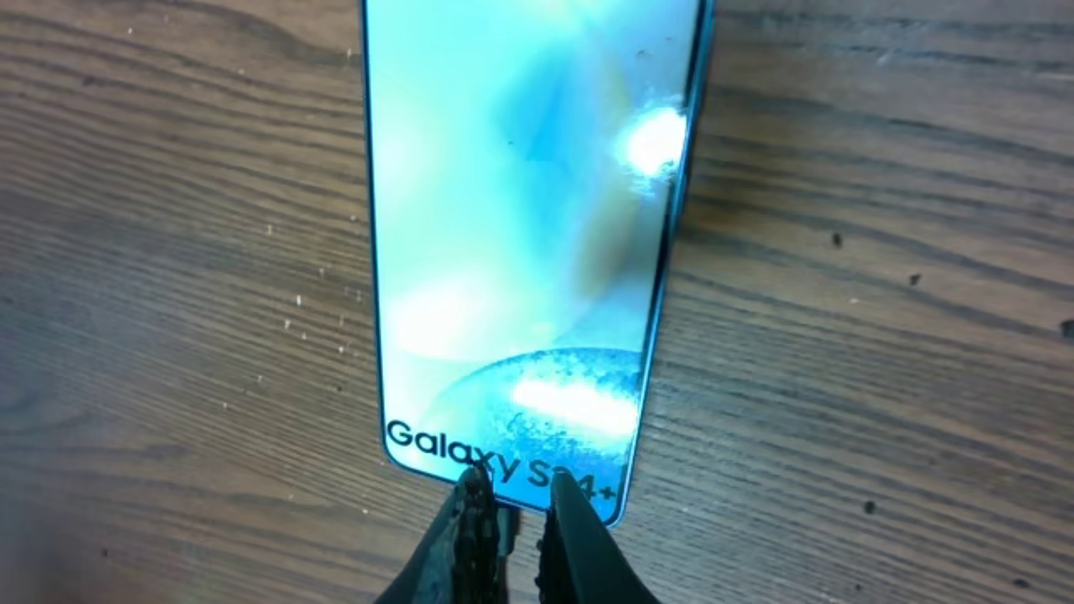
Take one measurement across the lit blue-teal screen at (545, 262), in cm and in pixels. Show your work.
True size ≈ 7.4 cm
Opposite edges: (373, 262), (665, 262)
Size in the image = 665 − 373 = 292 px
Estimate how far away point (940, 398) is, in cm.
12.1
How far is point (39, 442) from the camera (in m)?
0.245
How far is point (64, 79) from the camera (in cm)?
16.5
